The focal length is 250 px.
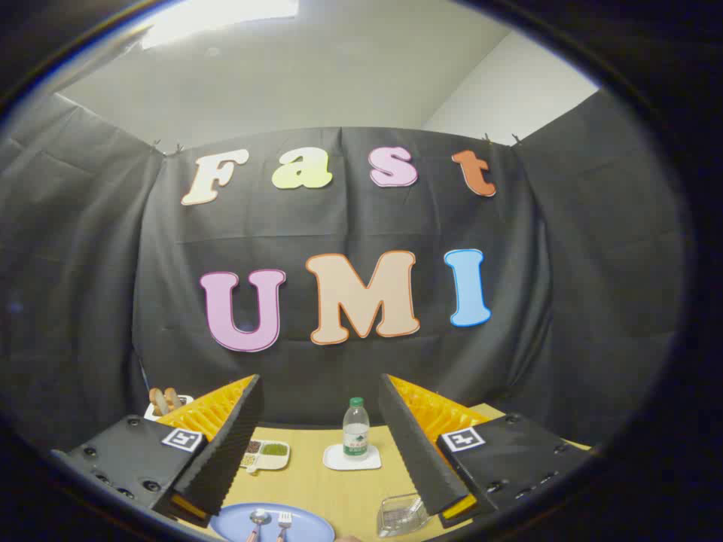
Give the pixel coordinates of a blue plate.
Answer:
(234, 525)

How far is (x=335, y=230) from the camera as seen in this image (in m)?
0.808

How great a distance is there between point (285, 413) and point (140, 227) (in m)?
1.056

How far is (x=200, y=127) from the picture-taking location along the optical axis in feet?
4.986

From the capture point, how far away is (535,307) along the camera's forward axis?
77.6cm

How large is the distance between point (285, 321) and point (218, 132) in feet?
7.275

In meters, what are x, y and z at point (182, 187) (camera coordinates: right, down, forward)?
(-0.758, -0.437, 0.806)

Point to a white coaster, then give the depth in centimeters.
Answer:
(352, 458), 40.9 centimeters

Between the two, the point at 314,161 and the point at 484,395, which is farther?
the point at 314,161

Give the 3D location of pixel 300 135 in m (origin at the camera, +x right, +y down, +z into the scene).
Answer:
(-0.246, -0.687, 0.908)

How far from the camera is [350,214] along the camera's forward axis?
0.828 meters

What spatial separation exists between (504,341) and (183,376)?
1155mm

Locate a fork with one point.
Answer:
(284, 519)

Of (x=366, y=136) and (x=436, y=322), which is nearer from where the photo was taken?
(x=436, y=322)

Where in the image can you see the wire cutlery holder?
(401, 514)

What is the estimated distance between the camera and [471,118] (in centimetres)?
141.3

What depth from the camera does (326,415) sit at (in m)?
0.654

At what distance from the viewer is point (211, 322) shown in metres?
0.688

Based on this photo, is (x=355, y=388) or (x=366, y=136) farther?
(x=366, y=136)

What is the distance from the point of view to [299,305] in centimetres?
73.4

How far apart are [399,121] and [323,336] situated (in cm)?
245.0
